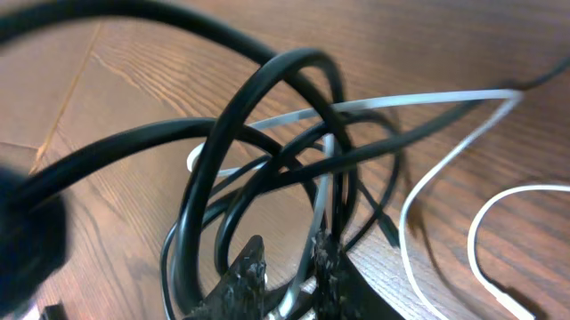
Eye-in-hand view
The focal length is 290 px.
Operator: Determine whether the surface at <119, 251> is positioned farther from the camera than the surface at <491, 305>.
[1] No [2] Yes
Robot: 2
Operator: Determine whether the surface at <141, 290> is positioned farther from the camera than the surface at <399, 172>.
[1] Yes [2] No
Robot: 1
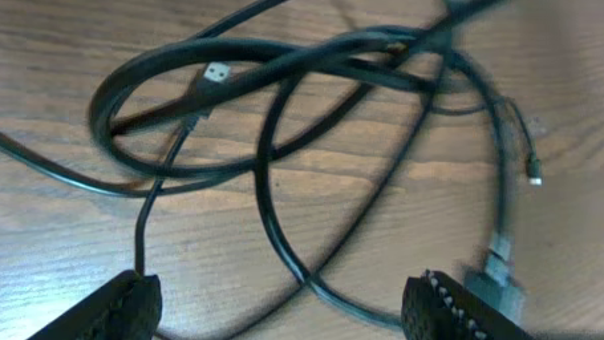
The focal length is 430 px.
Operator: Determine whether the surface at <336, 271> is positioned farther from the camera than the surface at <182, 157>.
[1] Yes [2] No
Robot: 1
Operator: Determine whether the surface at <459, 308> is positioned farther from the camera than the surface at <570, 323>.
[1] No [2] Yes
Robot: 1
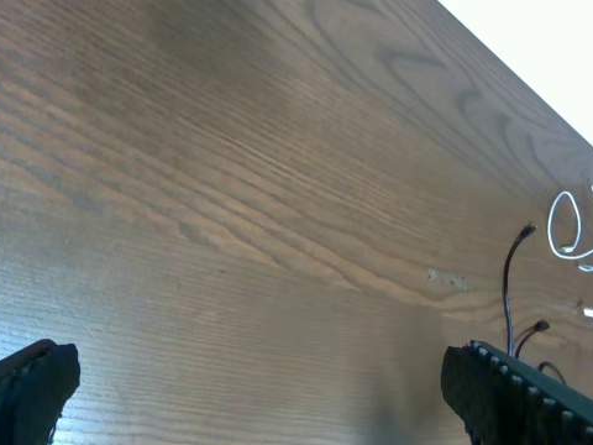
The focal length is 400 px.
Operator: Determine whether the surface at <486, 359> is positioned farther from the camera than the surface at <582, 137>.
[1] Yes [2] No
Robot: 2
Operator: Determine whether the surface at <552, 276> is positioned farther from the camera than the surface at <383, 173>.
[1] No [2] Yes
Robot: 2
